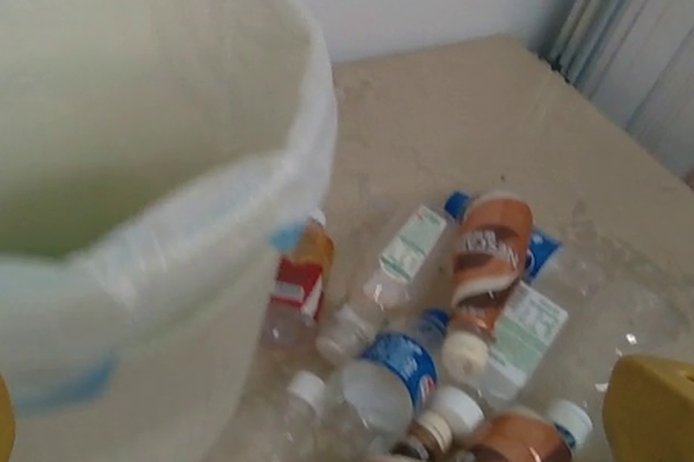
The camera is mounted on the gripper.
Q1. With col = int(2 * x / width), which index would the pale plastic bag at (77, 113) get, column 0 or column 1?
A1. column 0

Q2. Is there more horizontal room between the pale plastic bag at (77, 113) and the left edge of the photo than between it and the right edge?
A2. no

